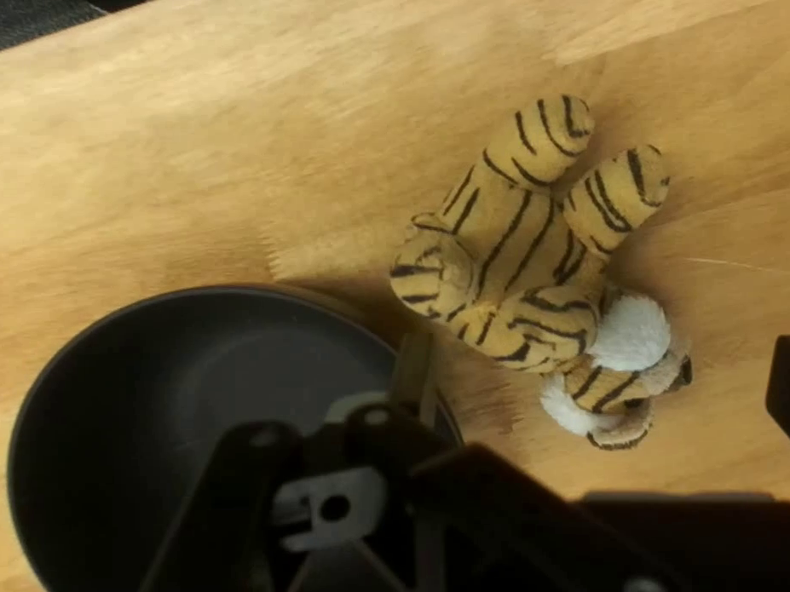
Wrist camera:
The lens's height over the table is 273 mm.
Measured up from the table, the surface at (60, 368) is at 63 mm.
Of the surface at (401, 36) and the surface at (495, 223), the surface at (495, 223) is higher.
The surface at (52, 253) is 0 mm above the table.
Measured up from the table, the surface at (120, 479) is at 27 mm.
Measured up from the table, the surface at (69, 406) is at 50 mm.
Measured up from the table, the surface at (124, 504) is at 29 mm.
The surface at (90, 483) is 40 mm above the table.
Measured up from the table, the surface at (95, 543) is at 46 mm.
